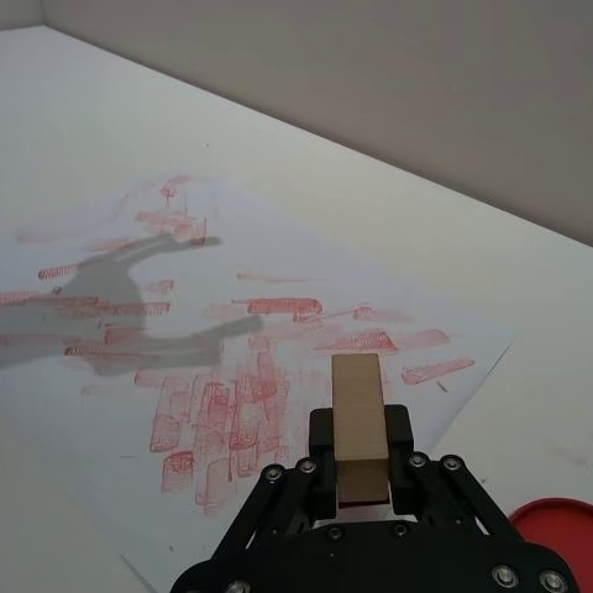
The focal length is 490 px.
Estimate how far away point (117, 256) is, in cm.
31.0
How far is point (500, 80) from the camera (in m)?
0.36
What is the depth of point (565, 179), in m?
0.36
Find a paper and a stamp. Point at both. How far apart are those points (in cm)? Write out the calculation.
Paper: at (236, 371), depth ≈ 24.7 cm
Stamp: at (358, 419), depth ≈ 15.8 cm
Offset across the image ≈ 6.0 cm
Depth offset = 24.7 - 15.8 = 8.9 cm
Total distance = sqrt(offset across the image^2 + depth offset^2) = sqrt(6.0^2 + 8.9^2) = 10.7 cm
